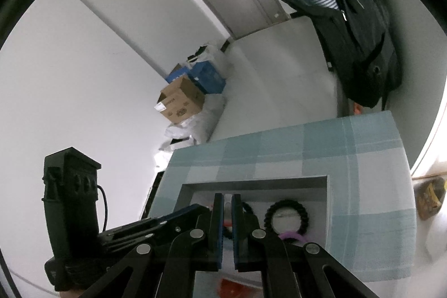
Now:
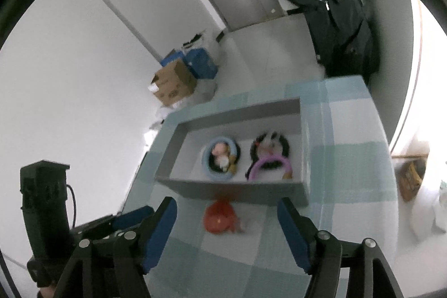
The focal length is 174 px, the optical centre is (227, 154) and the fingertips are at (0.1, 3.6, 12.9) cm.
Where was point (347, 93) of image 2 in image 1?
[377, 139]
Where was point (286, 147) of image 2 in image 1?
[306, 220]
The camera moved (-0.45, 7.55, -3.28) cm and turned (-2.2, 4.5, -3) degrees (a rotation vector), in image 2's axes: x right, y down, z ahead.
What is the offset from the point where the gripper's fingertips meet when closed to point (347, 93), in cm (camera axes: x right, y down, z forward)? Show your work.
In image 1: (377, 139)
Lens distortion: too large to triangulate
Depth ≈ 20.3 cm
Right of the camera ≈ 18.0 cm
Down from the camera ≈ -9.1 cm
From the fingertips = (right, down, depth) − fingertips = (18.0, -9.1, 20.3) − (0.1, 3.6, 12.9) = (17.9, -12.7, 7.4) cm
Between the fingers? no
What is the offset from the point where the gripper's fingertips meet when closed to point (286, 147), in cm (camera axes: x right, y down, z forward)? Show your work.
In image 1: (306, 220)
Lens distortion: too large to triangulate
Depth ≈ 20.1 cm
Right of the camera ≈ 7.1 cm
Down from the camera ≈ -0.8 cm
From the fingertips = (right, down, depth) − fingertips = (7.1, -0.8, 20.1) − (0.1, 3.6, 12.9) = (7.0, -4.4, 7.2) cm
Between the fingers? no
